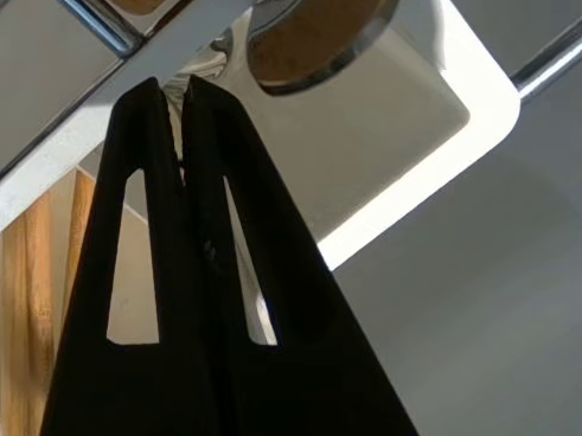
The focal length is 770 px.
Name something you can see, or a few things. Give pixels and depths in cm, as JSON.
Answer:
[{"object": "white plastic cutlery holder", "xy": [460, 100], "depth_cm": 18.5}]

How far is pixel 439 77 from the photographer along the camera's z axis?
0.628 feet

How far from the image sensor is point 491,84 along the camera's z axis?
7.16 inches

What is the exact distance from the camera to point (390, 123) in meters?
0.198

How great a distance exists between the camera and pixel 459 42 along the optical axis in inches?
6.82

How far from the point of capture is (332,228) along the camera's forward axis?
19.5 centimetres

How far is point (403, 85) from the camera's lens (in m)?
0.201

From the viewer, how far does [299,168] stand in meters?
0.209

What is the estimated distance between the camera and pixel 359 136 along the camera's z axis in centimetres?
20.1
